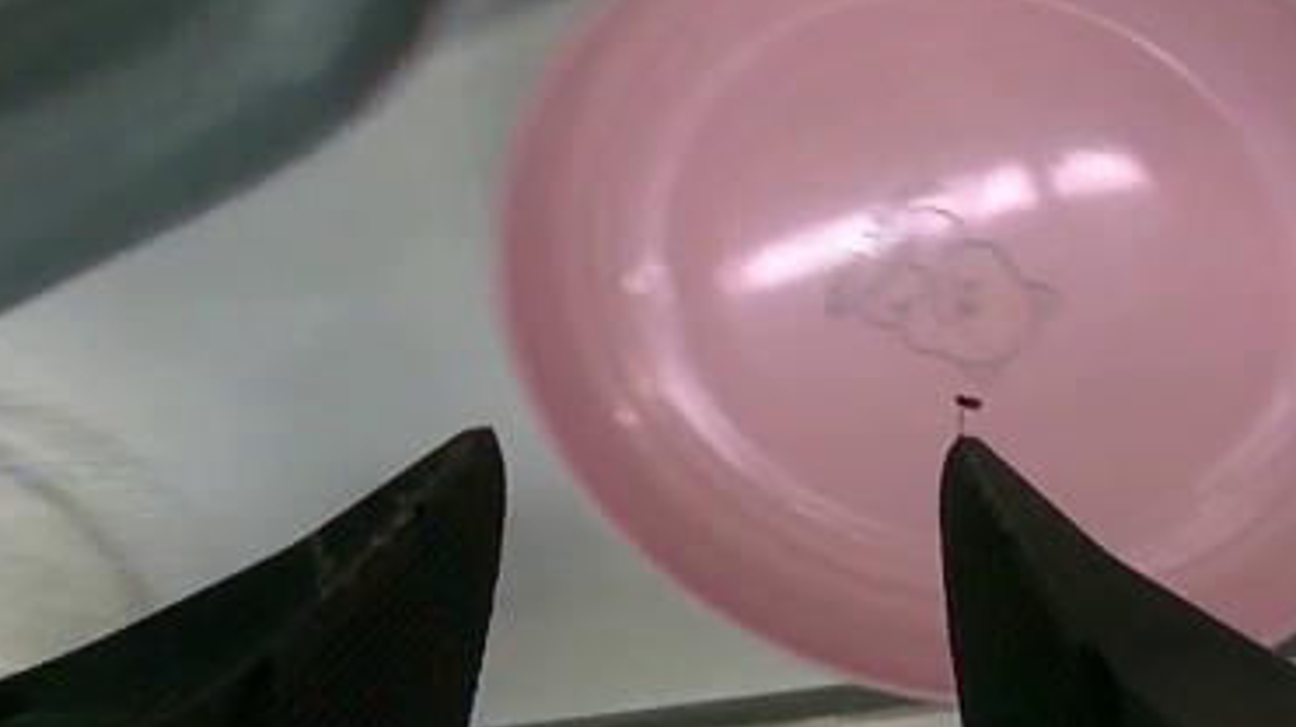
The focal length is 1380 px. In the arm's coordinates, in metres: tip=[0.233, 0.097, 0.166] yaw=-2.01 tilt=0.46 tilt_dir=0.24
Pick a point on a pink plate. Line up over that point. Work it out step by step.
Pink plate: pixel (923, 138)
Going straight down, the gripper lands at: (961, 40)
Gap right in the picture ≈ -0.008 m
Gap up in the picture ≈ -0.024 m
Picture right, in the arm's axes = (cos(yaw), sin(yaw)) = (cos(-2.01), sin(-2.01)) = (-0.425, -0.905)
Picture up, in the arm's axes = (-sin(yaw), cos(yaw)) = (0.905, -0.425)
Move = gap right × picture right + gap up × picture up = -0.008 × (-0.425, -0.905) + (-0.024) × (0.905, -0.425) = (-0.018, 0.017) m
Goal = tip + move = (0.233, 0.097) + (-0.018, 0.017) = (0.215, 0.114) m
Length of the move = √((-0.018)² + 0.017²) = 0.025 m
Lined up before moving (within 0.02 m)? 0.025 ≥ 0.02, so no
